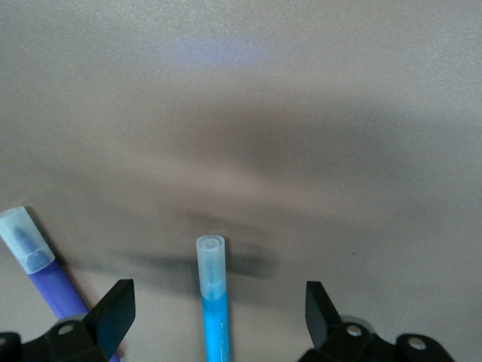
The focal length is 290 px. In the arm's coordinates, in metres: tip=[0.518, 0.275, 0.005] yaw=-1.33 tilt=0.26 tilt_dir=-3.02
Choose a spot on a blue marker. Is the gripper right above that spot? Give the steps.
Blue marker: at (215, 317)
Going straight down, the gripper lands at: (224, 284)
Error right in the image ≈ -0.005 m
Error up in the image ≈ -0.022 m
Image right, in the arm's axes = (cos(yaw), sin(yaw)) = (cos(-1.33), sin(-1.33)) = (0.238, -0.971)
Image up, in the arm's axes = (-sin(yaw), cos(yaw)) = (0.971, 0.238)
Move = error right × image right + error up × image up = -0.005 × (0.238, -0.971) + (-0.022) × (0.971, 0.238) = (-0.023, 0.000) m
New position = tip + move = (0.518, 0.275) + (-0.023, 0.000) = (0.495, 0.275) m
Distance to move = √((-0.023)² + 0.000²) = 0.023 m
Lined up (within 0.02 m)? 0.023 ≥ 0.02, so no
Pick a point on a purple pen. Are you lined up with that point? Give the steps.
Purple pen: at (38, 265)
Going straight down, the gripper lands at: (224, 284)
Error right in the image ≈ -0.104 m
Error up in the image ≈ 0.014 m
Image right, in the arm's axes = (cos(yaw), sin(yaw)) = (cos(-1.33), sin(-1.33)) = (0.238, -0.971)
Image up, in the arm's axes = (-sin(yaw), cos(yaw)) = (0.971, 0.238)
Move = error right × image right + error up × image up = -0.104 × (0.238, -0.971) + 0.014 × (0.971, 0.238) = (-0.011, 0.104) m
New position = tip + move = (0.518, 0.275) + (-0.011, 0.104) = (0.507, 0.379) m
Distance to move = √((-0.011)² + 0.104²) = 0.105 m
Lined up (within 0.02 m)? 0.105 ≥ 0.02, so no
